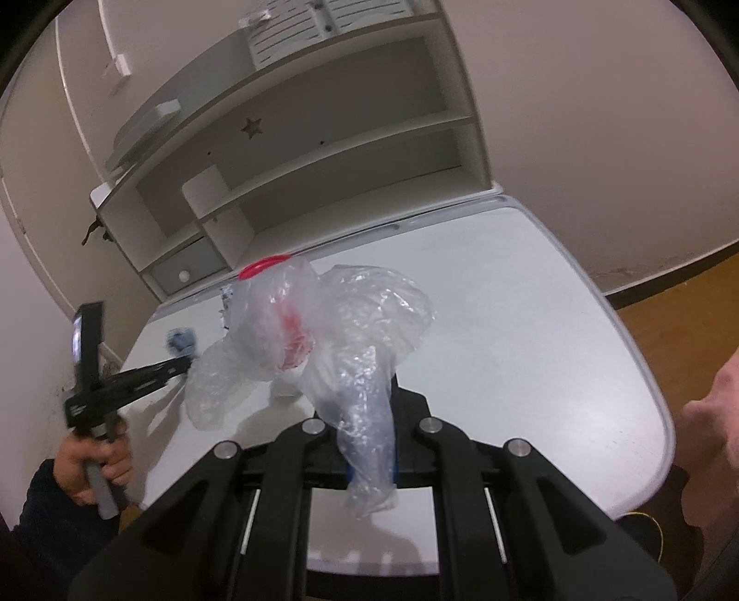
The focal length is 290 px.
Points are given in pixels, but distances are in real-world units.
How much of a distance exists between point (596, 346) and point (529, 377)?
65 millimetres

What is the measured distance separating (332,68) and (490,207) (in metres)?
0.373

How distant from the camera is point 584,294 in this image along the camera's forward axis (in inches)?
8.12

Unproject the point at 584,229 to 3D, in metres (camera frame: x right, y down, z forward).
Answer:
(0.617, -0.213, 0.634)

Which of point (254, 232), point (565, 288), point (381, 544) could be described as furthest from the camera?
point (254, 232)

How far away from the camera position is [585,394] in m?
0.151

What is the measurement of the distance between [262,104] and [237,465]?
1.899 ft

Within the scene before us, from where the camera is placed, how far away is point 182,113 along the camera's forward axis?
392mm

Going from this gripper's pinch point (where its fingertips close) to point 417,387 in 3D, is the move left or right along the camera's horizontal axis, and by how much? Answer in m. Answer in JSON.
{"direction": "right", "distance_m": 0.034}

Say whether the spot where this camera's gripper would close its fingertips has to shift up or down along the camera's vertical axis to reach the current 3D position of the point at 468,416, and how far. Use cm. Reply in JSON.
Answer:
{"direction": "down", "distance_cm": 4.2}

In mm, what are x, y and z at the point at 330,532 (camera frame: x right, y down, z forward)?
(-28, 155, 146)

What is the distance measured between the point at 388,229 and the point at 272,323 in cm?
33.7

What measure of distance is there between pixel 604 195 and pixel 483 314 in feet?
2.321

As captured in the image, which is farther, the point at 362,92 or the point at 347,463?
the point at 362,92

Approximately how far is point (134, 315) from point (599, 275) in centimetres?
172.3

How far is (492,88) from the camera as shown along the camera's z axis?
0.426m

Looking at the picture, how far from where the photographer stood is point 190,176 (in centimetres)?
49.8

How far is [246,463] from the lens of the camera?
0.066m

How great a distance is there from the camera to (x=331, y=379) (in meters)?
0.082

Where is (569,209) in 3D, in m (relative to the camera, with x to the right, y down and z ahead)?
(0.531, -0.253, 0.598)

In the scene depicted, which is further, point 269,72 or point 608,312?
point 269,72

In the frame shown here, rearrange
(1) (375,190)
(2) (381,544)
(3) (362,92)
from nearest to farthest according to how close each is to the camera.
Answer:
(2) (381,544) < (3) (362,92) < (1) (375,190)

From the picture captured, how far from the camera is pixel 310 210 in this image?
574 millimetres

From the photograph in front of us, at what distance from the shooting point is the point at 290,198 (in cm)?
55.5

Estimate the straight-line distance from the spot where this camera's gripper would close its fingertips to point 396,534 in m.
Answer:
0.109

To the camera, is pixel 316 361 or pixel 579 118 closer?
pixel 316 361

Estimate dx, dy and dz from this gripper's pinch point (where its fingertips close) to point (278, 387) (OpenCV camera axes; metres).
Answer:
(-0.092, 0.045, 0.129)
